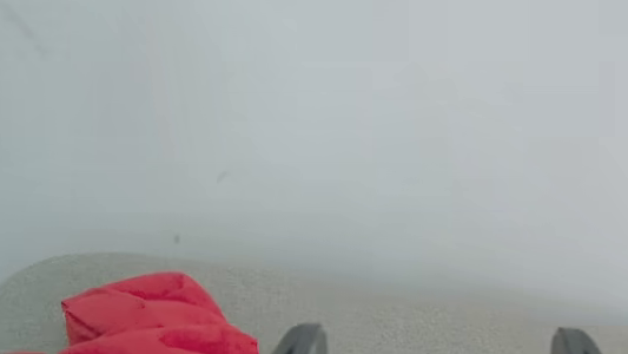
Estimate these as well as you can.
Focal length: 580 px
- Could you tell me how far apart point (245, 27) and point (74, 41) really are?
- approx 12.5 cm
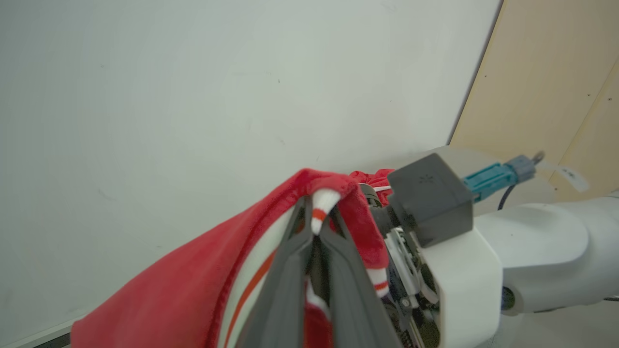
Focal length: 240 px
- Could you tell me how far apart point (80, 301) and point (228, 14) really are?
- approx 71.2 cm
